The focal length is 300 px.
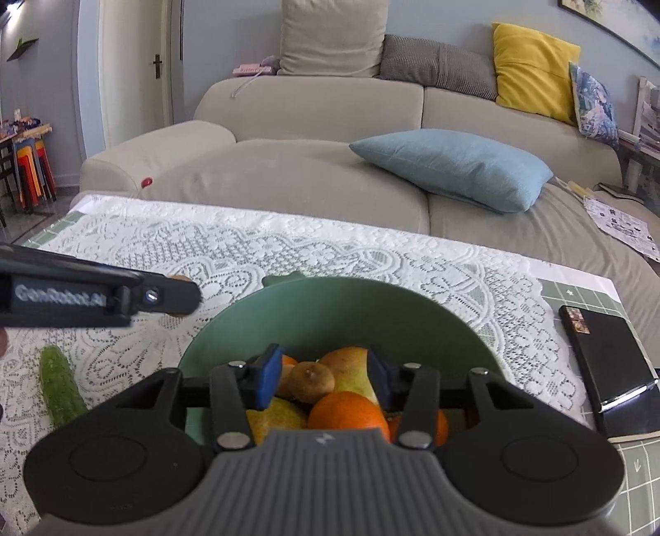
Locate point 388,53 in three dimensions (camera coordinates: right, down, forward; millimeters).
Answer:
(259, -916, 1002)

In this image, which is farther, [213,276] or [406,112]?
[406,112]

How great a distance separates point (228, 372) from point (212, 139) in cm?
118.6

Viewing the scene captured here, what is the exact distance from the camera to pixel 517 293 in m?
0.366

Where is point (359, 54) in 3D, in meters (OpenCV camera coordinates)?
(0.139, -0.907, 1.013)

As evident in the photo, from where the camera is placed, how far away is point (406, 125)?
3.389 feet

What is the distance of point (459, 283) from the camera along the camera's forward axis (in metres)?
0.381

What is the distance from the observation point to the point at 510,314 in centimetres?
33.1

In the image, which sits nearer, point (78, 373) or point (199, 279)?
point (78, 373)

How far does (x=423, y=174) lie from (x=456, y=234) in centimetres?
18.5

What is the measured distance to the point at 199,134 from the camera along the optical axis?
102.1cm

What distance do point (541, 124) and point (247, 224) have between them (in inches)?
46.83

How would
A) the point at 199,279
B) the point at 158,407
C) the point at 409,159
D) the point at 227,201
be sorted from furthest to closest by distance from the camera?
the point at 409,159 → the point at 227,201 → the point at 199,279 → the point at 158,407

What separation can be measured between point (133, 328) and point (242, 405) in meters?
0.292

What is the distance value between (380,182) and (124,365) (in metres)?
0.610

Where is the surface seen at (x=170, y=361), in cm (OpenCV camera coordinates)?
(-14.7, 7.9, 26.1)

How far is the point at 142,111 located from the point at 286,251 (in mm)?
2777

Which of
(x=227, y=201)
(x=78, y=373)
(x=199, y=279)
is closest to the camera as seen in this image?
(x=78, y=373)

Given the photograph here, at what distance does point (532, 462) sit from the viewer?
0.138 ft

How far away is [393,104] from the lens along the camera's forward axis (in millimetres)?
1026

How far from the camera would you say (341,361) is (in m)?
0.202

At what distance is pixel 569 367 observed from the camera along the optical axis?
256 mm

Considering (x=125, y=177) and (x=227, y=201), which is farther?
(x=125, y=177)
